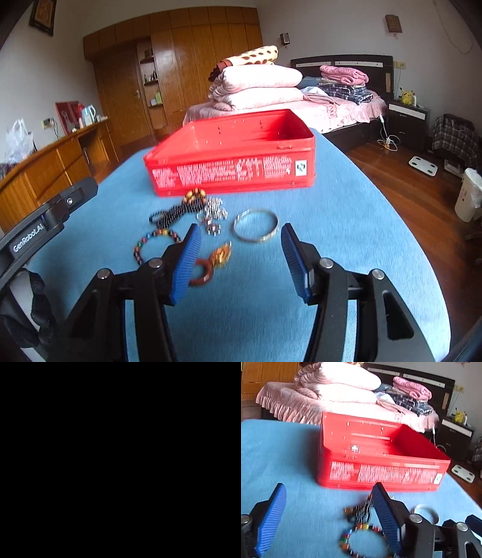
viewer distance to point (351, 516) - 216 mm
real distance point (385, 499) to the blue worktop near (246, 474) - 238 mm
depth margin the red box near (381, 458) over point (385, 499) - 155 mm
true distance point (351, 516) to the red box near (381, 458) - 95 mm
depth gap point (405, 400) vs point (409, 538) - 1754 mm
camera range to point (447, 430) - 2016 mm
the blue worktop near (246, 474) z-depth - 229 mm
